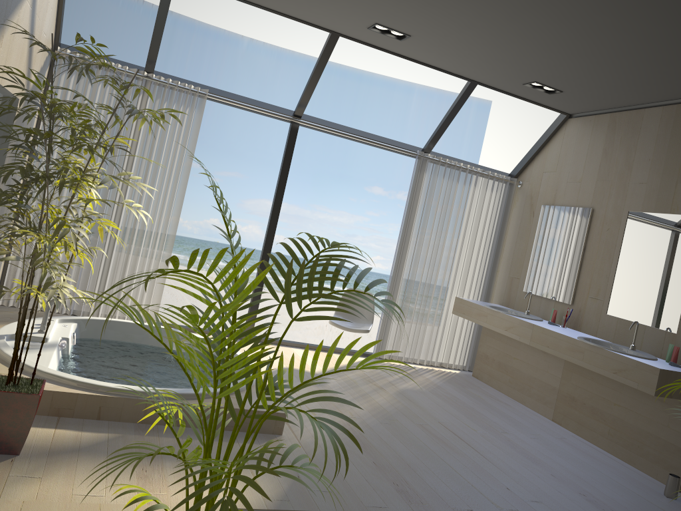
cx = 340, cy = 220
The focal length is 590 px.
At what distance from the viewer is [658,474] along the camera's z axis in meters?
3.98

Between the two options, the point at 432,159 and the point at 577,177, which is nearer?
the point at 577,177

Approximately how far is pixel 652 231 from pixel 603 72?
4.24ft

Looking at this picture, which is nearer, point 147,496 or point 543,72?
point 147,496

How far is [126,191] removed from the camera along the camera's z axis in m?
4.85

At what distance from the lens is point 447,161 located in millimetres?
5868

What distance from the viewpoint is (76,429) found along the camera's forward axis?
2.78 m

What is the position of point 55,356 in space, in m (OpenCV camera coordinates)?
(-1.67, 0.80, 3.46)

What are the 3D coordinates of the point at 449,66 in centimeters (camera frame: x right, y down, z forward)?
(94, -132, 505)

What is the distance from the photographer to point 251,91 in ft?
50.9

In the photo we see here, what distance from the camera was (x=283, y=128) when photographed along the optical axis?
15770mm

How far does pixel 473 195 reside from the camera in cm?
601

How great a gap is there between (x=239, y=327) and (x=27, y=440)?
1.43 metres

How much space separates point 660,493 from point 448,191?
10.3 ft

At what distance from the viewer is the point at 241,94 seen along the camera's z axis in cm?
1543

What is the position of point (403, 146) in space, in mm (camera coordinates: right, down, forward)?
(623, -735, 5839)

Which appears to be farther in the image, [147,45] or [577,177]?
[147,45]

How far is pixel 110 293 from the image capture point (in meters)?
4.86

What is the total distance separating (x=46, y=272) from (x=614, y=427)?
4016mm

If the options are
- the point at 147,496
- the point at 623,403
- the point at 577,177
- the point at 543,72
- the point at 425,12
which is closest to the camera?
the point at 147,496

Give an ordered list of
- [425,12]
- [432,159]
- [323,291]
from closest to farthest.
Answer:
[425,12] → [432,159] → [323,291]

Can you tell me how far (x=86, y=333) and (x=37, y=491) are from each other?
7.24 ft

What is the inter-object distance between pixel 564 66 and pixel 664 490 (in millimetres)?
2999
